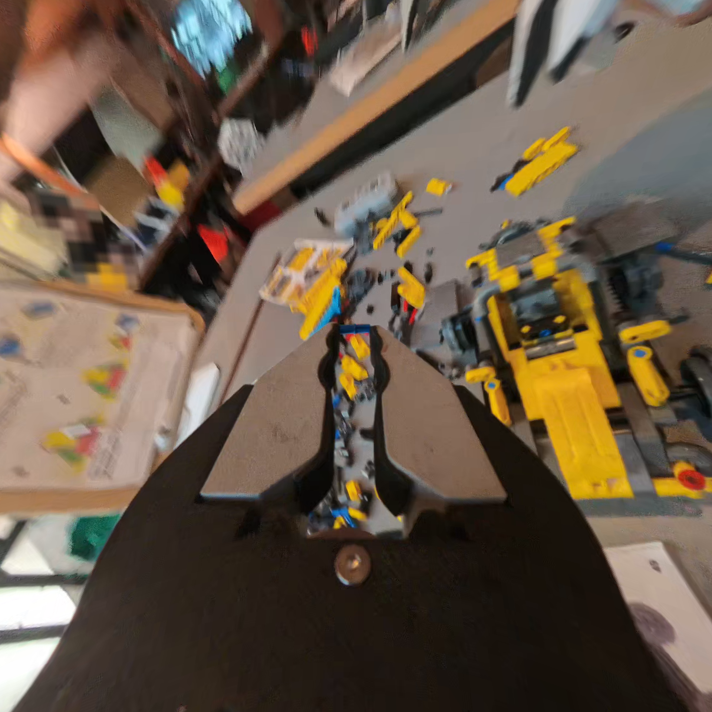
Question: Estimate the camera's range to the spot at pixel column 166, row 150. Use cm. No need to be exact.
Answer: Looks like 359 cm.

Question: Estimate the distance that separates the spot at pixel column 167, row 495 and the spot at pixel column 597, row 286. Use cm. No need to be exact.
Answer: That's roughly 18 cm.

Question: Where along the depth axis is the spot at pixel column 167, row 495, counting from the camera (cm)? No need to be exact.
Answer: Depth: 6 cm.

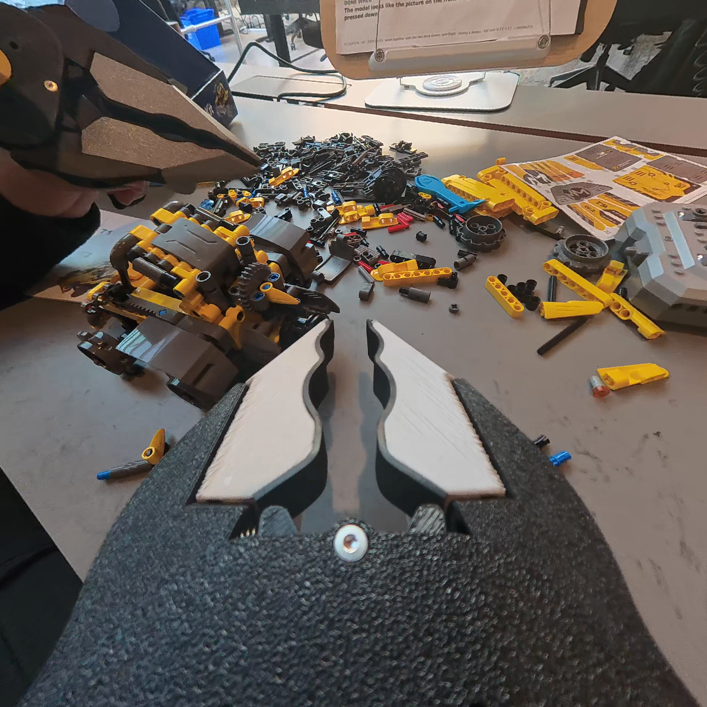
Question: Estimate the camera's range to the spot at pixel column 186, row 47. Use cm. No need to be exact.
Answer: Looks like 39 cm.

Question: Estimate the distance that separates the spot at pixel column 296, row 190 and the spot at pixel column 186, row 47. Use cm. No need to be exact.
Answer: That's roughly 26 cm.

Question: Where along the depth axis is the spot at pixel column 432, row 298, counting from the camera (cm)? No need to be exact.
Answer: Depth: 24 cm.

